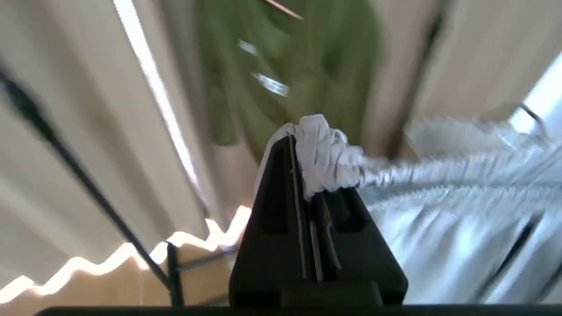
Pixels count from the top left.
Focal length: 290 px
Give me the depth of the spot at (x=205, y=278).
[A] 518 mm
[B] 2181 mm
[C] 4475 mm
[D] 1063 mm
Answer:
D
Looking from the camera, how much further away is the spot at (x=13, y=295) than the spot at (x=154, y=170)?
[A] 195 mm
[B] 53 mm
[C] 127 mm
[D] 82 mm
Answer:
A
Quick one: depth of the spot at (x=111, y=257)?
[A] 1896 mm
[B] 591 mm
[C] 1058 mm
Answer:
C
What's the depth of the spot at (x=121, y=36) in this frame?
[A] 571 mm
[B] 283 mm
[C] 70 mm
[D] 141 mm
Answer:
A
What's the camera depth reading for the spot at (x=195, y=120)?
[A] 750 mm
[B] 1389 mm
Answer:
A
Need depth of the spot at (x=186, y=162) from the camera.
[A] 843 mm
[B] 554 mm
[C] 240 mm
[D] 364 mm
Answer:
A
